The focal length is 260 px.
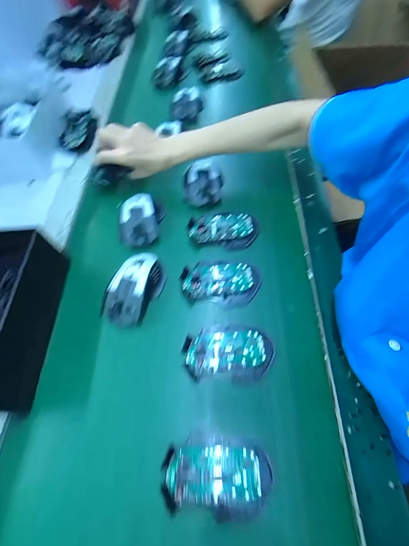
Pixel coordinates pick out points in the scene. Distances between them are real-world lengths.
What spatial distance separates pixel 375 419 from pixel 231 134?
0.426 metres

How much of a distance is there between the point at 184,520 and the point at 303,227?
1.447ft

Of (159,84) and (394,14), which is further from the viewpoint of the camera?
(394,14)

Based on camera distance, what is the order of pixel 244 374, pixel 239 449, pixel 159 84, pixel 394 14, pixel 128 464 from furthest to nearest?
pixel 394 14
pixel 159 84
pixel 128 464
pixel 244 374
pixel 239 449

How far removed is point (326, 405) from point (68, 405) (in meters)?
0.378

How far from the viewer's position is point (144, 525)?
0.316 meters

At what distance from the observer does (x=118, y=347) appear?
47.6cm

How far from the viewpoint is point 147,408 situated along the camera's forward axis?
17.08 inches

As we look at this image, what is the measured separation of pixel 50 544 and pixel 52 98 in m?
0.875

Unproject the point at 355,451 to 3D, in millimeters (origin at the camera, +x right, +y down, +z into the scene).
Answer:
(168, 199, 289)

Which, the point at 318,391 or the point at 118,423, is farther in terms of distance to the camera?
the point at 118,423

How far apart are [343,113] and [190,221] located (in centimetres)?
25.5

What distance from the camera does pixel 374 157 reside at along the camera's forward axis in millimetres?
272

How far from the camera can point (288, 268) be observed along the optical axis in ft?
1.329

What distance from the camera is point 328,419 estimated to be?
1.063 ft

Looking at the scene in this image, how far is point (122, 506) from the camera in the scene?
1.092 ft

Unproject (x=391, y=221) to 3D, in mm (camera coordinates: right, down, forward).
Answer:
(186, -51, 257)

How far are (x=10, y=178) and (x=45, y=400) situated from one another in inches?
16.65

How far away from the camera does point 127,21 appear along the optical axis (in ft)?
2.641

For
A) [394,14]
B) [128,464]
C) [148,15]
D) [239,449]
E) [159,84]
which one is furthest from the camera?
[394,14]

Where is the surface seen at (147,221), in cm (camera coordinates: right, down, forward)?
(-9.2, -8.4, 42.0)

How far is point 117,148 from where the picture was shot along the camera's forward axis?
418 millimetres

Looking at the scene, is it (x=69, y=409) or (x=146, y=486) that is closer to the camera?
(x=146, y=486)
